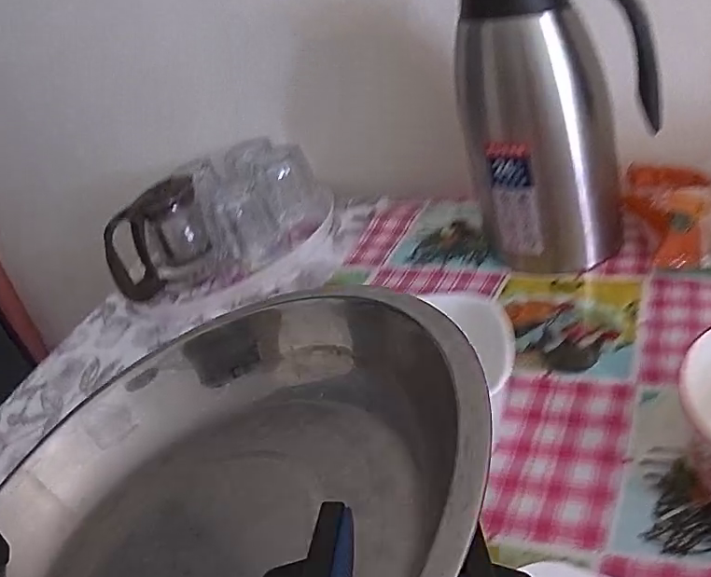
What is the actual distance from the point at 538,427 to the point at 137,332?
1.462 feet

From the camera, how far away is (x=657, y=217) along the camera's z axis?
1.374 feet

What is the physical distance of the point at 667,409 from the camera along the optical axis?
12.04 inches

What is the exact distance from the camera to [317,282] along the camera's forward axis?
558mm

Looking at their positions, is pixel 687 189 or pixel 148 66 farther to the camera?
pixel 148 66

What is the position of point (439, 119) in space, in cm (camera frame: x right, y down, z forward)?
(9.0, -19.1, 61.9)

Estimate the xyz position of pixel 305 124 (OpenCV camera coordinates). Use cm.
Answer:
(-6.4, -20.9, 70.5)

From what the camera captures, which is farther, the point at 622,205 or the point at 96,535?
the point at 622,205

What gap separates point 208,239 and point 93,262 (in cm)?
62.8

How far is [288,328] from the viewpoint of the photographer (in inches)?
8.88

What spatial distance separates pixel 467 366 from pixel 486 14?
0.332 meters

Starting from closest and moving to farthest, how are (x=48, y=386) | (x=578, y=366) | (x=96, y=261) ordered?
(x=578, y=366), (x=48, y=386), (x=96, y=261)

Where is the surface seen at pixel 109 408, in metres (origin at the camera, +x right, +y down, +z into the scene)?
(-0.108, 0.050, 0.230)

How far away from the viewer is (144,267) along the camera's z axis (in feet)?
2.117

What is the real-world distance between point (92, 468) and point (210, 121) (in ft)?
2.106

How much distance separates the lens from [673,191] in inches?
16.92

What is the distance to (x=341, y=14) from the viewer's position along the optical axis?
23.46 inches

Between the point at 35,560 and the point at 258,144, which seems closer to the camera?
the point at 35,560

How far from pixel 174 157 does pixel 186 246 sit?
0.908 ft

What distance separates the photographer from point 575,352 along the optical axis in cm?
37.3

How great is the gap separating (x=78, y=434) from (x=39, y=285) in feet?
4.309

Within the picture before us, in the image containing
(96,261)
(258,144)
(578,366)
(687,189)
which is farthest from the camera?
(96,261)

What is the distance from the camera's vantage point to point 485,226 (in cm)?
49.1
